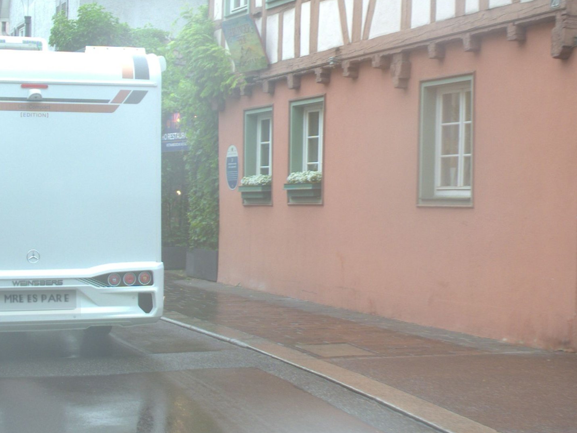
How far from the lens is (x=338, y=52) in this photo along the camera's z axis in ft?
53.8

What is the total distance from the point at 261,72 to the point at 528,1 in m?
6.31

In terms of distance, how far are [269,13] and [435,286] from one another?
5.41 metres

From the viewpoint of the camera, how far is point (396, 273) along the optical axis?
15302mm

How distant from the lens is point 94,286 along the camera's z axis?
1124cm

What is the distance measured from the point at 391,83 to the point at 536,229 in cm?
335

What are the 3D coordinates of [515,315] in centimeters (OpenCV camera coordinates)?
(215, 93, 1309)

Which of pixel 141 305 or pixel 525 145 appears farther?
pixel 525 145

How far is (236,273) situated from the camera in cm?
1998

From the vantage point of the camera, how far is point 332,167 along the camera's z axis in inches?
681

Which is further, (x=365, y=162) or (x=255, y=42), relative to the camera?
(x=255, y=42)

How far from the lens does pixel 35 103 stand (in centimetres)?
1111

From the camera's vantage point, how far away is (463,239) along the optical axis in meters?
13.9

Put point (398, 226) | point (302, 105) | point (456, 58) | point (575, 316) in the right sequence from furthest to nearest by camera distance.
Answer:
point (302, 105)
point (398, 226)
point (456, 58)
point (575, 316)

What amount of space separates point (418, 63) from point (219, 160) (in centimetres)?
647

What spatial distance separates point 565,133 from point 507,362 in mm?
2200

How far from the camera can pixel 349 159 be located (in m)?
16.4

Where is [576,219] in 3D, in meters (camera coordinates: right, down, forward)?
(2.55, 0.03, 12.24)

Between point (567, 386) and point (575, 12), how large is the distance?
3.53 meters

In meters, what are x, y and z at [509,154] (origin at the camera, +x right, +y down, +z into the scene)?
(2.11, -0.59, 13.23)

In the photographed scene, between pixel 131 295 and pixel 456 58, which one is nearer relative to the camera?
pixel 131 295

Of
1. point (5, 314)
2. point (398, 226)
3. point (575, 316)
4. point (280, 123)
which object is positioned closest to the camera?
point (5, 314)

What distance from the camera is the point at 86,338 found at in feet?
37.0
